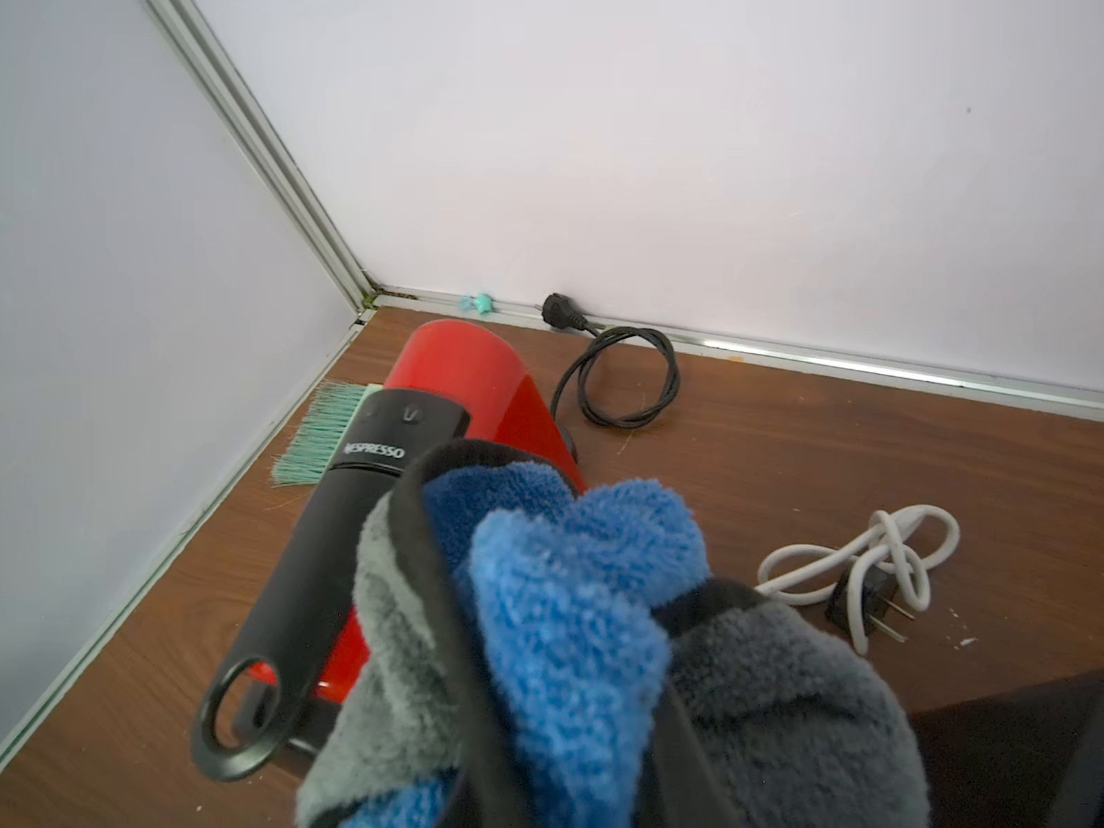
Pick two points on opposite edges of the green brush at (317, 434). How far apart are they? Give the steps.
Real size ≈ 13.4 cm
Opposite edges: (284, 485), (352, 383)
Size in the image = √((352 - 284)² + (485 - 383)²) = 123 px
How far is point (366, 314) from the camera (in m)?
0.675
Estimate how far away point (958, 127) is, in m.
0.289
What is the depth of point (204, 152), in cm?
48.1
